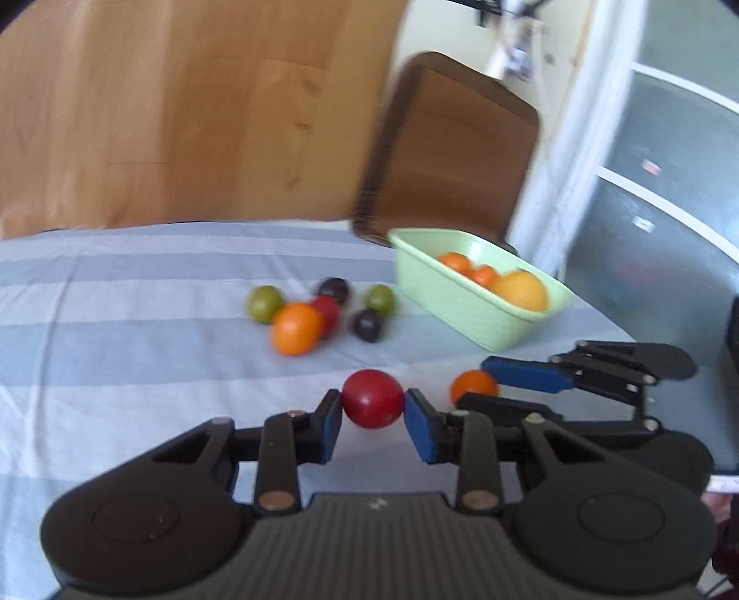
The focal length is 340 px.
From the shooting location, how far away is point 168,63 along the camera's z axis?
0.840 ft

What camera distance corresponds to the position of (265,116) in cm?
36.1

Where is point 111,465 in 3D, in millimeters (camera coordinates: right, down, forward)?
(-122, 68, 111)

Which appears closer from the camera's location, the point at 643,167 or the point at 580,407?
the point at 580,407

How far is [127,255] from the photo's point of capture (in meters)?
0.264

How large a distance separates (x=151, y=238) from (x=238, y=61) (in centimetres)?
23.2

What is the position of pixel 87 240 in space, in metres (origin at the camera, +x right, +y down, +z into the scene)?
(-0.316, -0.084, 0.267)

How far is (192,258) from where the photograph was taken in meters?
0.293

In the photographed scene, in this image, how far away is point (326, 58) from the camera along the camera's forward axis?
34.4cm

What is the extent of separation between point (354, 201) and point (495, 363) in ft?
1.233

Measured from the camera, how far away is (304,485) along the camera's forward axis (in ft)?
0.466

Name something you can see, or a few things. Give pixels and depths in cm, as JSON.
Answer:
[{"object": "red fruit", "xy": [372, 398], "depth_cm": 14.6}]

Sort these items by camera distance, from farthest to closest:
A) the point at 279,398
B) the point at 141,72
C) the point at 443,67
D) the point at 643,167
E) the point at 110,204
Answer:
the point at 643,167
the point at 443,67
the point at 110,204
the point at 141,72
the point at 279,398

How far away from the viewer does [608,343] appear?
0.178 meters

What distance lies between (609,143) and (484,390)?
0.676 metres

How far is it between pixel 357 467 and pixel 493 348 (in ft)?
0.579

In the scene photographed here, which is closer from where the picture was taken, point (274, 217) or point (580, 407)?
point (580, 407)

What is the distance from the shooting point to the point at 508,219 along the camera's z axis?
683 millimetres
